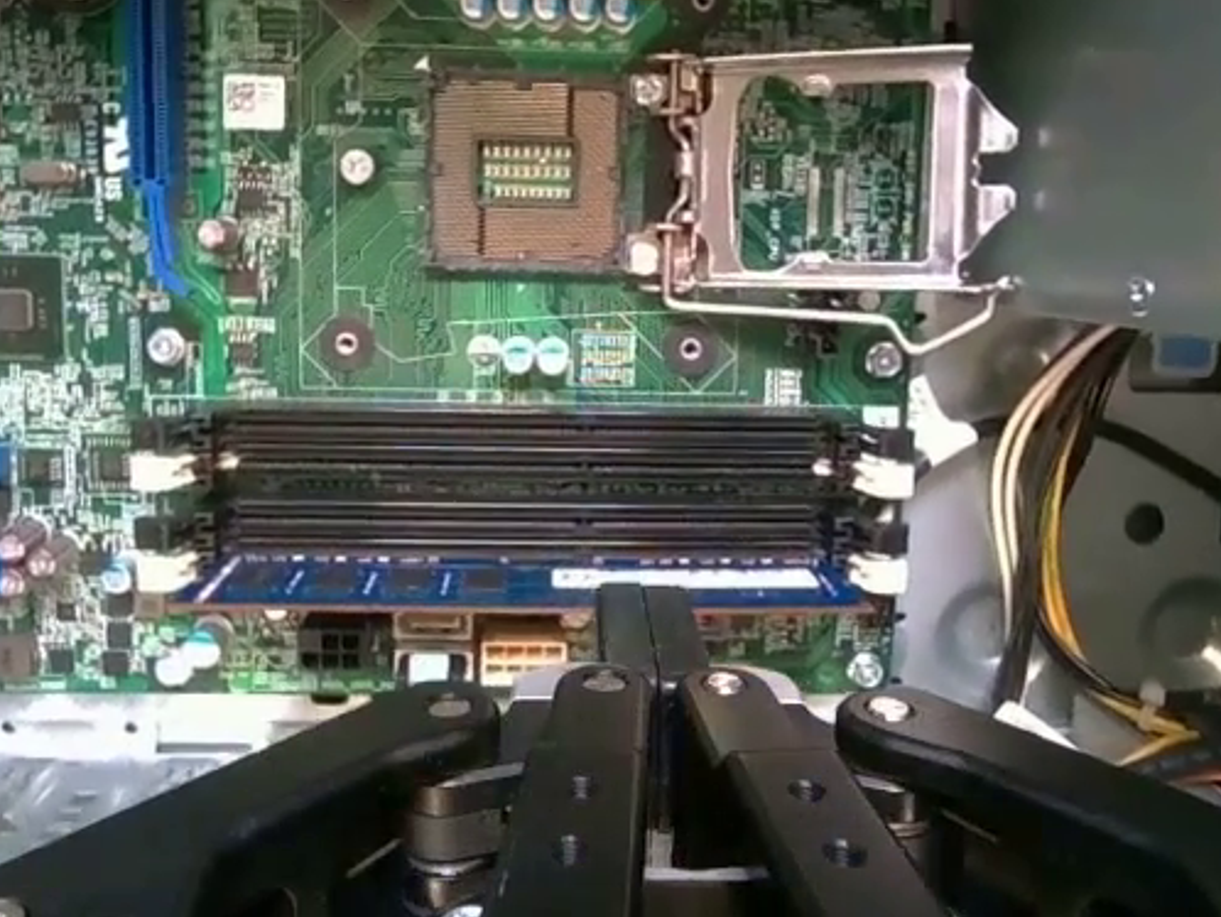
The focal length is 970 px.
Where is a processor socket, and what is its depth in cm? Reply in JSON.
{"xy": [525, 175], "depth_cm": 20.9}
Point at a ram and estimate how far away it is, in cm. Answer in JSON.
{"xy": [525, 582], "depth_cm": 20.2}
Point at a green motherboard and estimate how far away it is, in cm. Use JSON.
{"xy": [354, 275], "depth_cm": 21.0}
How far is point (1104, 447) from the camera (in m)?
0.231
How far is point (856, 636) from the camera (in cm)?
22.5
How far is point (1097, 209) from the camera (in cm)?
16.1
